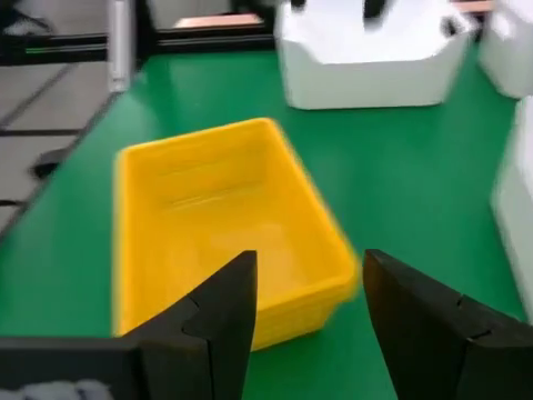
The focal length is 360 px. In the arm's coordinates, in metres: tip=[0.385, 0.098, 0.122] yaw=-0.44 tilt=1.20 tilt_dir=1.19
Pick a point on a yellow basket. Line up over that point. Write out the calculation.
Yellow basket: pixel (218, 198)
Going straight down, the gripper lands: below the picture
Offset right in the picture: about -0.074 m
Offset up in the picture: about 0.157 m
Picture right, in the arm's axes = (cos(yaw), sin(yaw)) = (cos(-0.44), sin(-0.44)) = (0.905, -0.426)
Picture up, in the arm's axes = (-sin(yaw), cos(yaw)) = (0.426, 0.905)
Move = offset right * picture right + offset up * picture up = -0.074 * (0.905, -0.426) + 0.157 * (0.426, 0.905) = (0.000, 0.174) m
Target = tip + move = (0.385, 0.098) + (0.000, 0.174) = (0.385, 0.272) m
Length of the move = sqrt(0.000^2 + 0.174^2) = 0.174 m
Lined up before moving (within 0.02 m)? 0.174 >= 0.02, so no
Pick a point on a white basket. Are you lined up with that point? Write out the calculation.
White basket: pixel (385, 66)
Going straight down, the gripper lands: below the picture
Offset right in the picture: about 0.091 m
Offset up in the picture: about 0.284 m
Picture right, in the arm's axes = (cos(yaw), sin(yaw)) = (cos(-0.44), sin(-0.44)) = (0.905, -0.426)
Picture up, in the arm's axes = (-sin(yaw), cos(yaw)) = (0.426, 0.905)
Move = offset right * picture right + offset up * picture up = 0.091 * (0.905, -0.426) + 0.284 * (0.426, 0.905) = (0.203, 0.218) m
Target = tip + move = (0.385, 0.098) + (0.203, 0.218) = (0.588, 0.316) m
Length of the move = sqrt(0.203^2 + 0.218^2) = 0.298 m
Lined up (within 0.02 m)? 0.298 >= 0.02, so no
